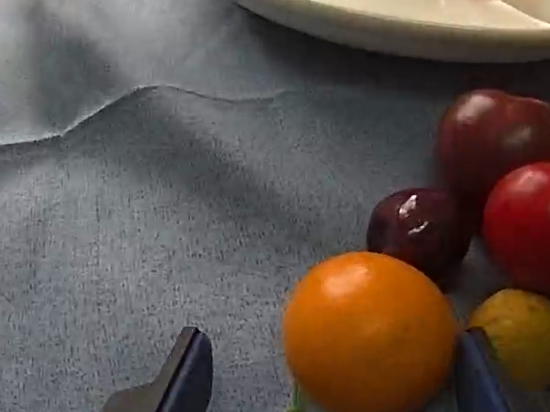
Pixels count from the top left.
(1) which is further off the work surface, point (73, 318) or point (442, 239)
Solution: point (442, 239)
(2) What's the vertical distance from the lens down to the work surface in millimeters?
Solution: 132 mm
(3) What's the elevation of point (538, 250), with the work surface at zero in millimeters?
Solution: 31 mm
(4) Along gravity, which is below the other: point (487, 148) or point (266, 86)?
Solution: point (266, 86)
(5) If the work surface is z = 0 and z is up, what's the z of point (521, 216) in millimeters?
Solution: 36 mm
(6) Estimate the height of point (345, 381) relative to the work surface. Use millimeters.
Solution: 28 mm
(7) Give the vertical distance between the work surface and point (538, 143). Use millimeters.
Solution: 32 mm
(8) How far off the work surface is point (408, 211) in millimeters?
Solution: 22 mm
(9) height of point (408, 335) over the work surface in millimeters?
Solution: 33 mm
